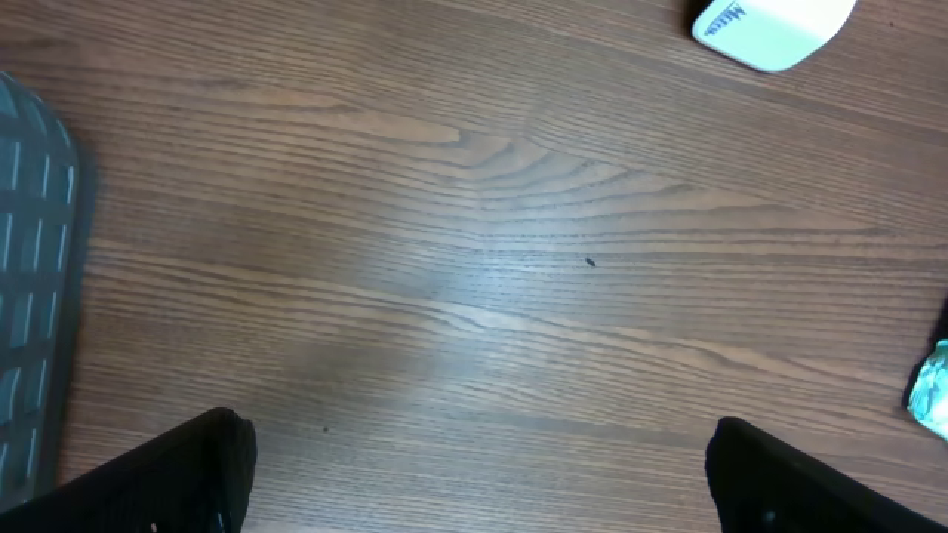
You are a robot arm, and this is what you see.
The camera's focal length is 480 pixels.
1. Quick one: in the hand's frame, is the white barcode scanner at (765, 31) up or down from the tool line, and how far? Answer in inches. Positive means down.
-2.9
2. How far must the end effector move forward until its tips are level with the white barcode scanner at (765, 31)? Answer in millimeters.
313
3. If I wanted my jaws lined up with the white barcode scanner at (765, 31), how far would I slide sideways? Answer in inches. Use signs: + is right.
+8.2
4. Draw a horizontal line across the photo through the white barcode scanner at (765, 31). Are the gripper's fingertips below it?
yes
